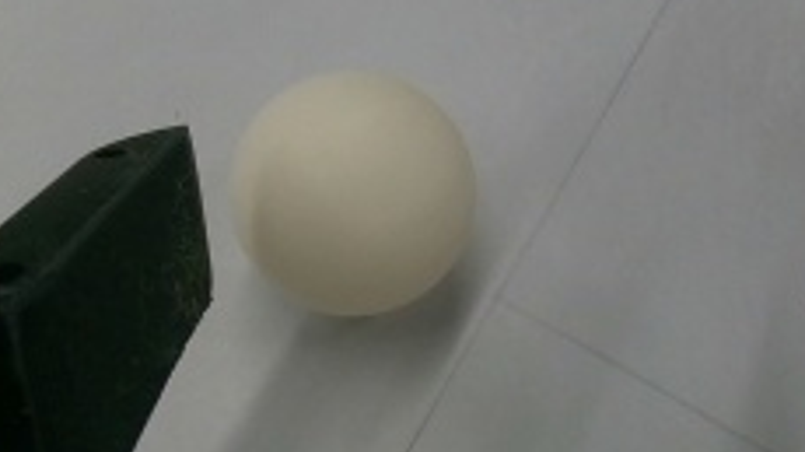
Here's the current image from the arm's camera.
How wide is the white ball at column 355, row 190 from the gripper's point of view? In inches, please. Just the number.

1.4

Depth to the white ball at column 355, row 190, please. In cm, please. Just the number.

10.9

